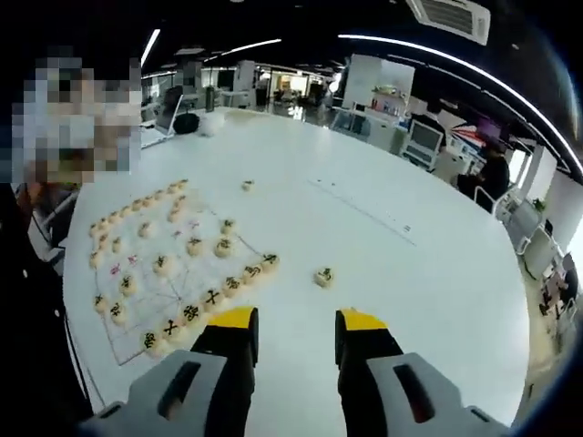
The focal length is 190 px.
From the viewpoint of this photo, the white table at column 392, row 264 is 270 millimetres away.
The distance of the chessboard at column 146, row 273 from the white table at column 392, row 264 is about 361 millimetres.
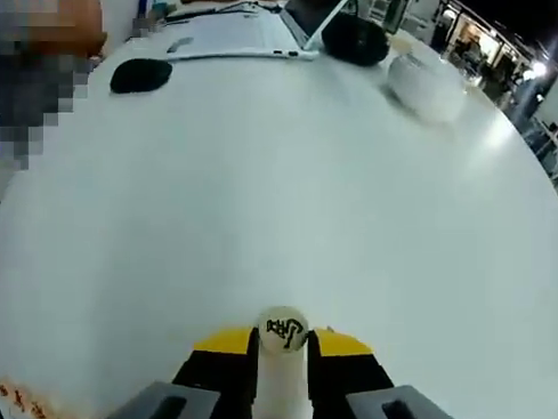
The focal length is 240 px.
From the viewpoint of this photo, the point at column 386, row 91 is 327 millimetres away.
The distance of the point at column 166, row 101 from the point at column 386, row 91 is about 322 millimetres.
